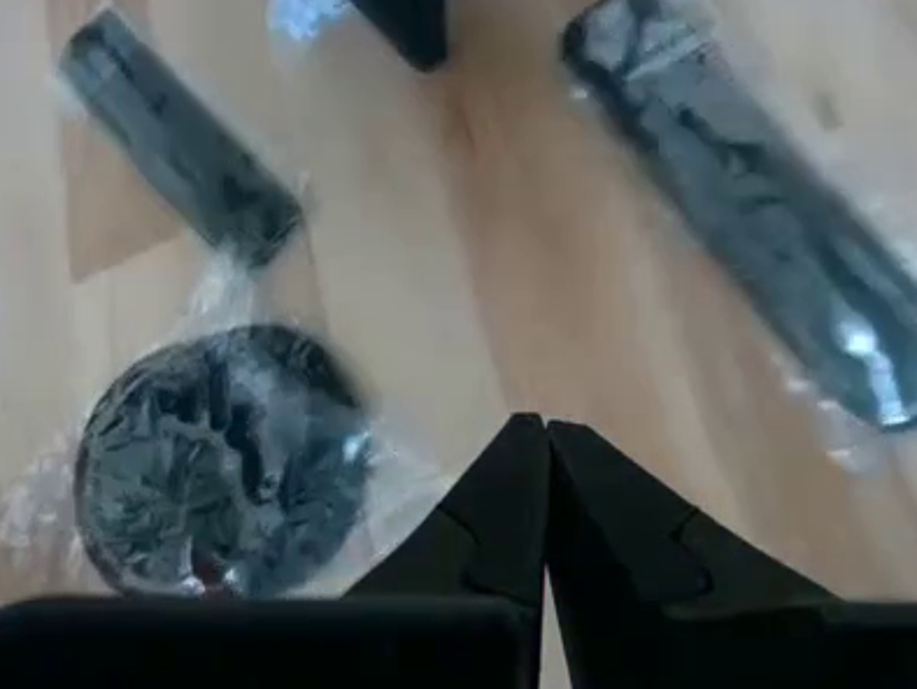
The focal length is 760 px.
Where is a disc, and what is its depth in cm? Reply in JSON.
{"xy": [219, 459], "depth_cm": 20.5}
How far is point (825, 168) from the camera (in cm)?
17.2
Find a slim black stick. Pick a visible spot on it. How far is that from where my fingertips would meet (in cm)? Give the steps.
Where the fingertips would meet: at (547, 443), depth: about 10.9 cm
Slim black stick: at (175, 136), depth: about 24.4 cm
Forward = object depth - fingertip depth = 24.4 - 10.9 = 13.5 cm
Right of the fingertips: about -10.8 cm
Down from the fingertips: about -7.7 cm
Distance = sqrt(forward^2 + right^2 + down^2) = sqrt(13.5^2 + (-10.8)^2 + (-7.7)^2) = 18.9 cm
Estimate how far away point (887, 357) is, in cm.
16.0
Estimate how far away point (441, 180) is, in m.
0.208
